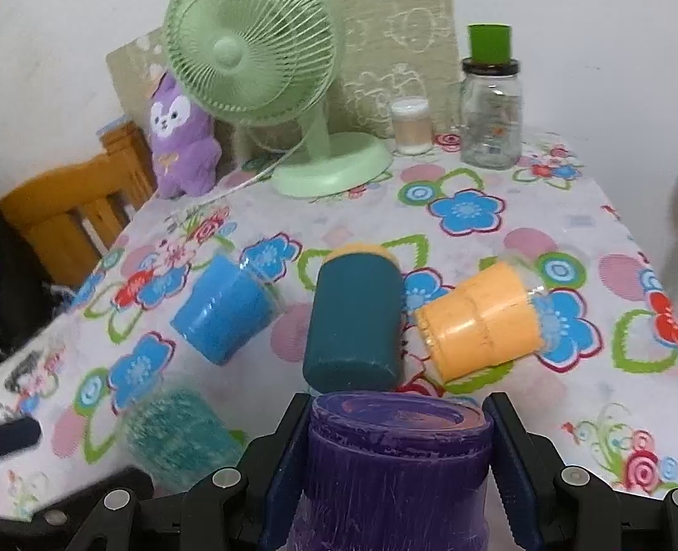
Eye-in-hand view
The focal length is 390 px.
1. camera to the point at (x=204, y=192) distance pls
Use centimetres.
Judging by eye, the point at (x=204, y=192) is 58.9 cm from the camera.
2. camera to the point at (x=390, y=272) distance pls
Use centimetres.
Judging by eye, the point at (x=390, y=272) is 28.1 cm from the camera.
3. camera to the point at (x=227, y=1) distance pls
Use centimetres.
Judging by eye, the point at (x=227, y=1) is 29.6 cm from the camera.
